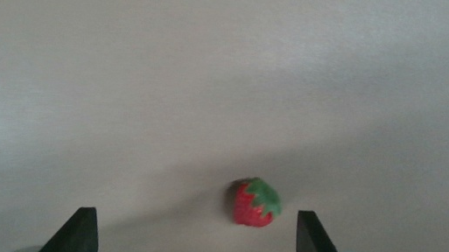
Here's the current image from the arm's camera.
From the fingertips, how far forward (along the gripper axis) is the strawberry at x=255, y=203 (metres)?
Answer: Close to 0.053m.
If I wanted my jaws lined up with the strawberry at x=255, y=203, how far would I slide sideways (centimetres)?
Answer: Something like 3.3cm to the right.
